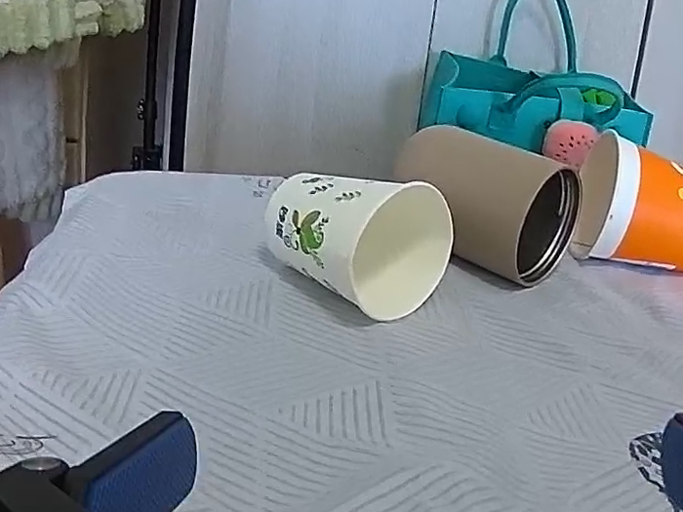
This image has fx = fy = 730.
- Would panning the wrist camera slightly right bring the tan metal-lined tumbler nearer the image centre?
- Yes.
- If this photo were printed on thin paper and viewed from the back against a light, which side would the tan metal-lined tumbler be on, right or left?
- Left.
